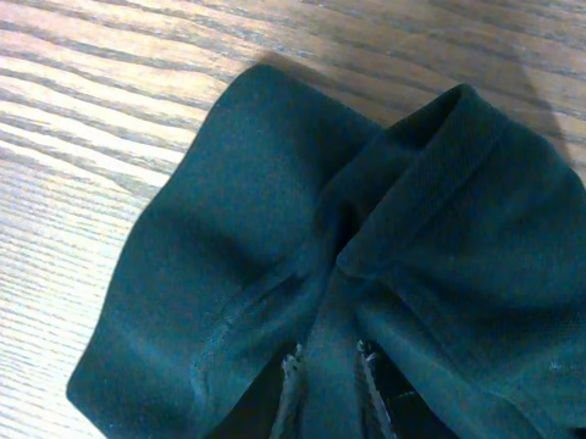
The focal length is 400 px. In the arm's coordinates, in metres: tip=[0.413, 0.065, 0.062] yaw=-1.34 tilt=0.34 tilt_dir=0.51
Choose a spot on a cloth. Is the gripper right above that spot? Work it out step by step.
Cloth: pixel (336, 231)
Where the gripper would land: (341, 294)
Offset right in the image ~ -0.003 m
Offset up in the image ~ 0.022 m
Image right, in the arm's axes = (cos(yaw), sin(yaw)) = (cos(-1.34), sin(-1.34)) = (0.229, -0.973)
Image up, in the arm's axes = (-sin(yaw), cos(yaw)) = (0.973, 0.229)
Move = offset right * image right + offset up * image up = -0.003 * (0.229, -0.973) + 0.022 * (0.973, 0.229) = (0.021, 0.008) m
Target = tip + move = (0.413, 0.065) + (0.021, 0.008) = (0.434, 0.073) m
Length of the move = sqrt(0.021**2 + 0.008**2) = 0.022 m
Lined up (within 0.02 m)? 0.022 >= 0.02, so no
